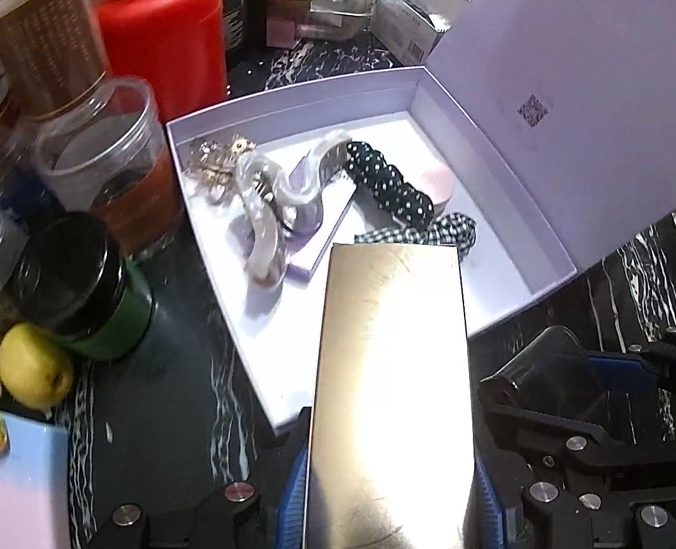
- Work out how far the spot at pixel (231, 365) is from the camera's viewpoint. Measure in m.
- 0.238 metres.
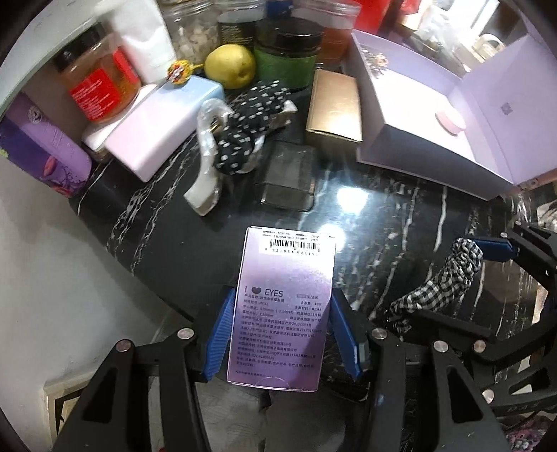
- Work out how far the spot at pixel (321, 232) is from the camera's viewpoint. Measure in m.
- 0.173 metres.
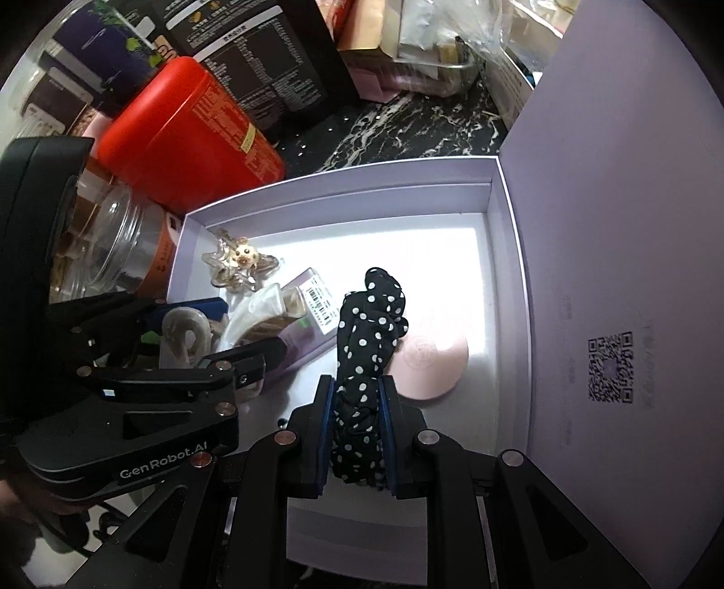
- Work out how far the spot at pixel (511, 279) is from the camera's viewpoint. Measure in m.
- 0.122 metres.
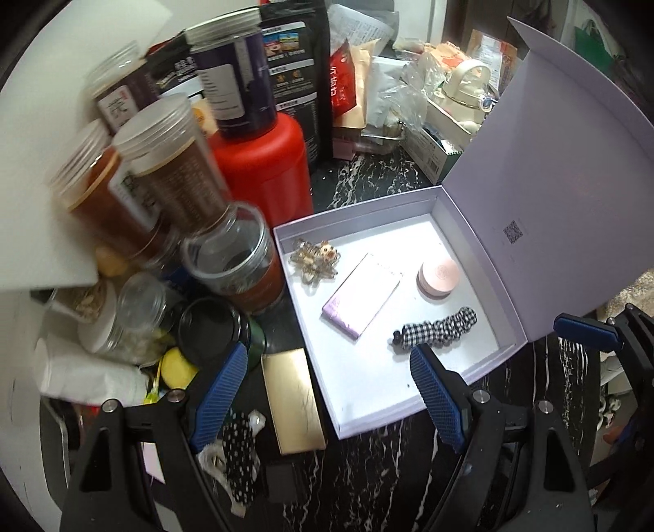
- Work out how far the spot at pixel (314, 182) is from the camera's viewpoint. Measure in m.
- 0.369 metres.
